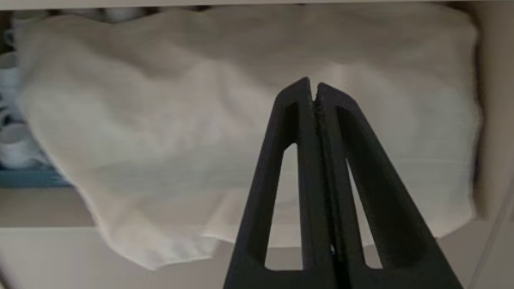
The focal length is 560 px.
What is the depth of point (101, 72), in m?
0.847
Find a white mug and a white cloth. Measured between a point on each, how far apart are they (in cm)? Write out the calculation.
White mug: pixel (18, 153), depth ≈ 89.3 cm
White cloth: pixel (148, 93), depth ≈ 83.5 cm
Offset in the image plane ≈ 24.0 cm
Depth offset = 89.3 − 83.5 = 5.8 cm
Distance = √(offset in the image plane² + depth offset²) = √(24.0² + 5.8²) = 24.7 cm
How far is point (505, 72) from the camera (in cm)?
77.6
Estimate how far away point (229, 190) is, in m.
0.876
